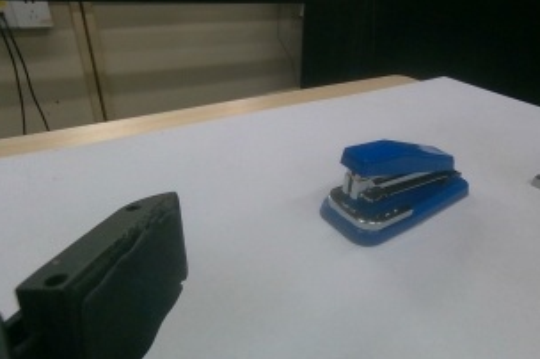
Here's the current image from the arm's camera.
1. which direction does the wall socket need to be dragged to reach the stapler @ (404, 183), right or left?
right
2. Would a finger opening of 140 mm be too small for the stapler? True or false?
false
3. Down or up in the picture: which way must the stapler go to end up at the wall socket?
up
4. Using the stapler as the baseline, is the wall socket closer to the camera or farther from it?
farther
